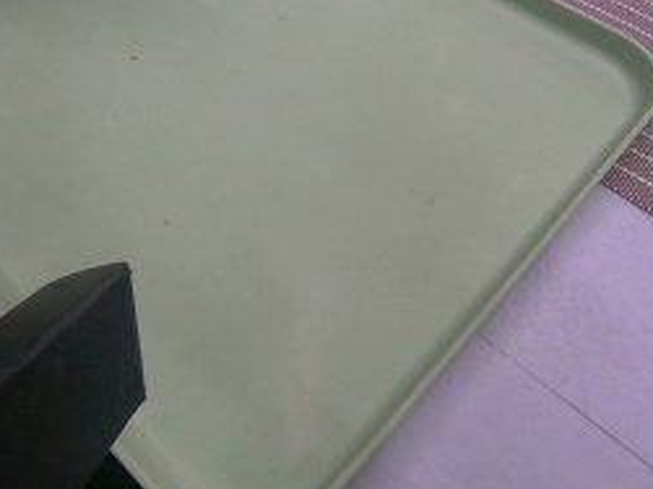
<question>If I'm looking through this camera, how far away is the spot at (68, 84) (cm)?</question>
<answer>25.7 cm or so.</answer>
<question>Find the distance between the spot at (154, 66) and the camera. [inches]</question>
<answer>It's about 10.3 in away.</answer>
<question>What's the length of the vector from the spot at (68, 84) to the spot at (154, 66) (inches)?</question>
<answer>My estimate is 1.5 in.</answer>
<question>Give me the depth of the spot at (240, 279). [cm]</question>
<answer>Looks like 20.3 cm.</answer>
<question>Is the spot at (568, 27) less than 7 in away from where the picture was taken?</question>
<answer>No</answer>
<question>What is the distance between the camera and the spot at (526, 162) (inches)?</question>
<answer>8.9 in from the camera.</answer>
